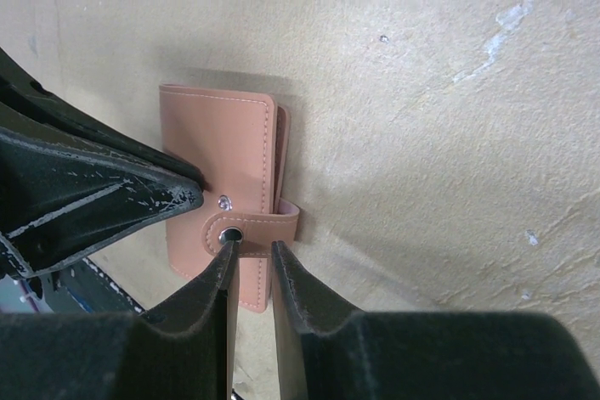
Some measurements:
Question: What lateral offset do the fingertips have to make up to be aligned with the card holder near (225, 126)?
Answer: left 13mm

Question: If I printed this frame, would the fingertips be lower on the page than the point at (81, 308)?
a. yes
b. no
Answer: b. no

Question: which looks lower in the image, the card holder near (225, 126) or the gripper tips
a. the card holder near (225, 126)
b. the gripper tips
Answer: b. the gripper tips

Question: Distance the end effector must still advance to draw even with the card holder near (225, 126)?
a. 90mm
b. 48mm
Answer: b. 48mm

